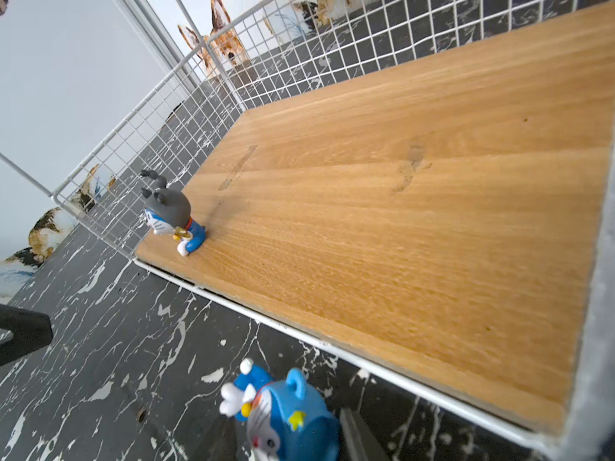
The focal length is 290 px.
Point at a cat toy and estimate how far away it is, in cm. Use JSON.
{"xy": [167, 203], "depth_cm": 17.7}
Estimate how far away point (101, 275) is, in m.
0.300
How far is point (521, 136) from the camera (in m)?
0.123
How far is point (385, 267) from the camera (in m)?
0.121
